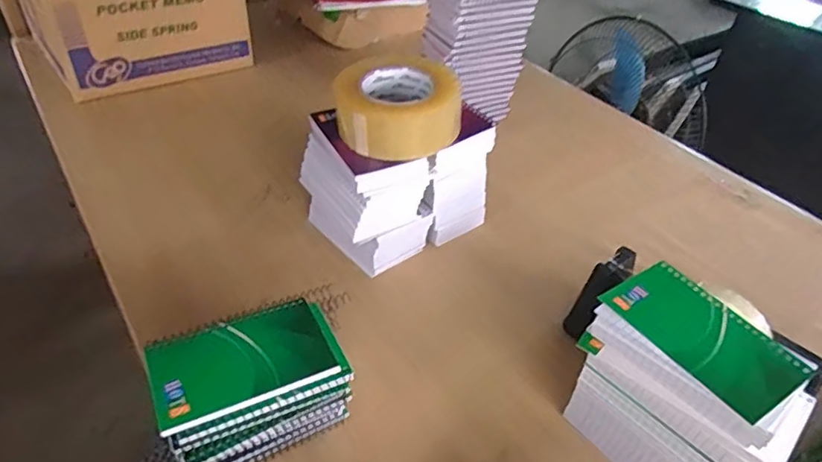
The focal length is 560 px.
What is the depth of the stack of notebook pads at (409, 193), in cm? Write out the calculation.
Endpoints: (299, 181), (486, 181)
True size ≈ 22.3 cm
Apparent size = 486 − 299 = 187 px
Depth = focal length × true size / apparent size = 560 × 22.3 / 187 = 66.8 cm
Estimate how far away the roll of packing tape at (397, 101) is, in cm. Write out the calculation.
Endpoints: (334, 104), (462, 104)
True size ≈ 13.6 cm
Apparent size = 462 − 334 = 128 px
Depth = focal length × true size / apparent size = 560 × 13.6 / 128 = 59.5 cm
